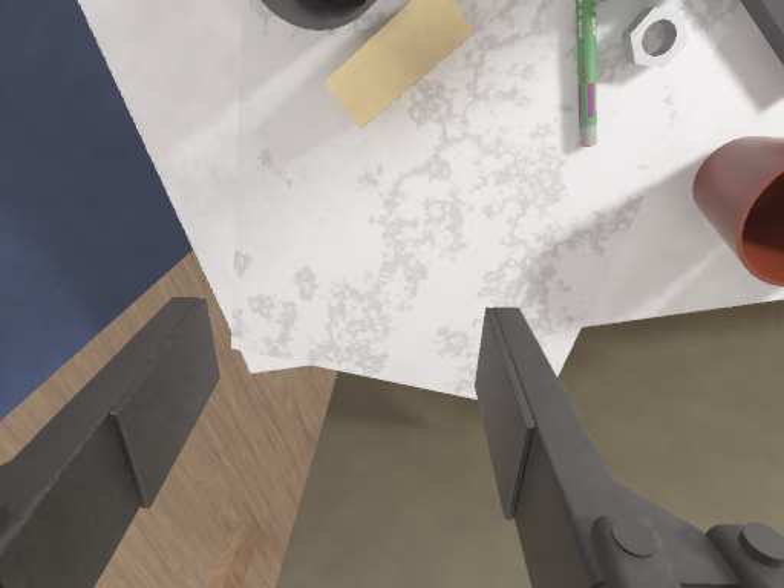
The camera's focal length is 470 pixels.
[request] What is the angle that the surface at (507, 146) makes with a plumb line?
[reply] 90°
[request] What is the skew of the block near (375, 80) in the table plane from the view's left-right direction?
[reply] 39°
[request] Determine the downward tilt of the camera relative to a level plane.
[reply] 61°
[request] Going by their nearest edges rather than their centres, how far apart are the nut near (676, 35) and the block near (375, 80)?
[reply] 101 millimetres
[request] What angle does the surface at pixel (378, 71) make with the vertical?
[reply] 90°
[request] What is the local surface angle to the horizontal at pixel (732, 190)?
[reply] 81°
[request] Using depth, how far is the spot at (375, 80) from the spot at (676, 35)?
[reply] 193 millimetres
